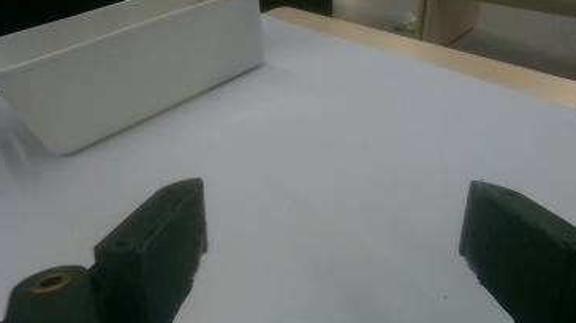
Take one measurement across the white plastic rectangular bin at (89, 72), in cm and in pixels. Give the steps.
Actual size ≈ 25.7 cm
Opposite edges: (7, 102), (260, 29)
Size in the image = √((260 - 7)² + (102 - 29)²) = 263 px
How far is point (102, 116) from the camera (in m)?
0.338
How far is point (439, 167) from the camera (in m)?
0.279
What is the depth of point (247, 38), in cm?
40.4
